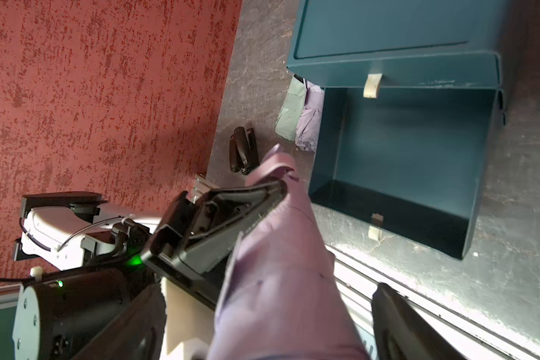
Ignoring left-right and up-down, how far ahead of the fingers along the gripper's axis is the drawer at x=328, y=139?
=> approximately 286 millimetres
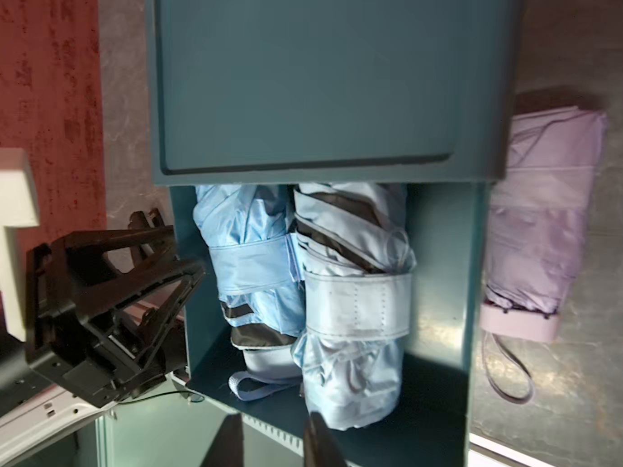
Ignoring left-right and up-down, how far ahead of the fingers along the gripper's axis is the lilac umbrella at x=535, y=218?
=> approximately 166 millimetres
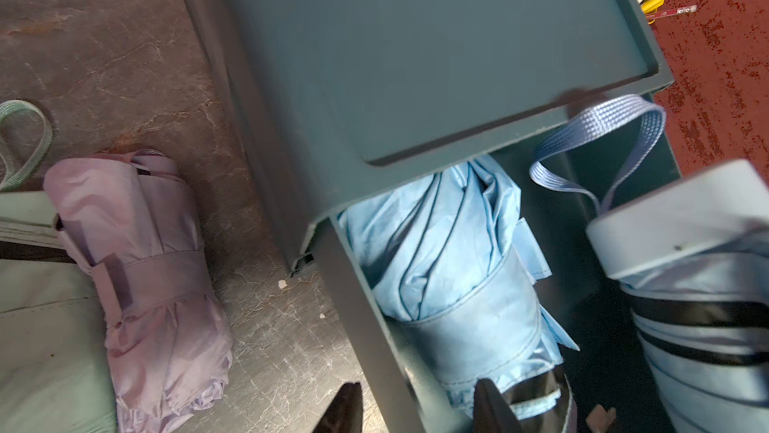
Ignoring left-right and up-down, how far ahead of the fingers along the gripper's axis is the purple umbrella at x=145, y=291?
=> approximately 84 millimetres
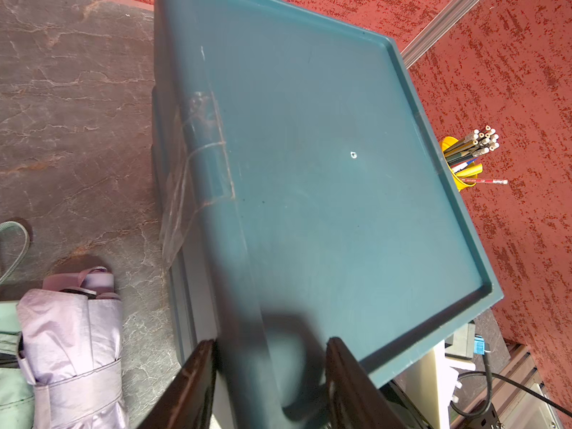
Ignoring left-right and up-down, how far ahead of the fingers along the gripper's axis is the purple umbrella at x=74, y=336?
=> approximately 64 millimetres
